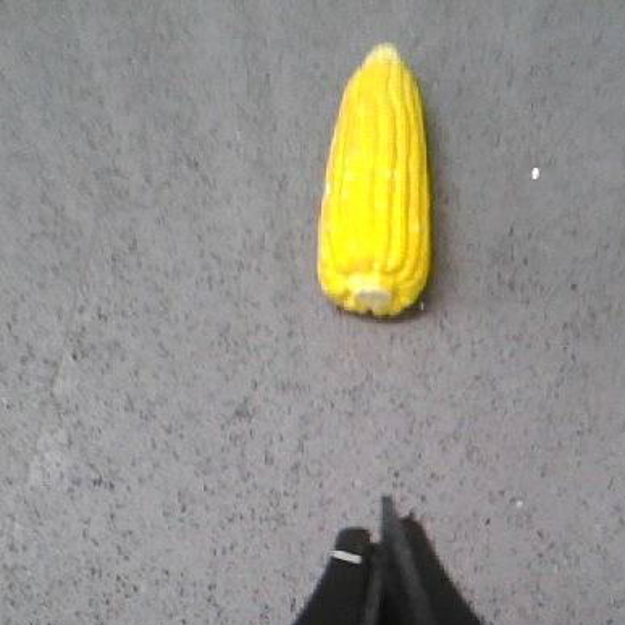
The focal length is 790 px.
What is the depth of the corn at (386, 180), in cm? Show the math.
Real size ≈ 4.8 cm
Edge pixels: (327, 180), (428, 180)
Apparent size = 428 − 327 = 101 px
Distance from the camera = focal length × real size / apparent size = 790 × 4.8 / 101 = 37.5 cm
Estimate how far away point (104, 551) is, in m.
0.309
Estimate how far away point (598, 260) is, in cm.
39.4
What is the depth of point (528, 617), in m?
0.295
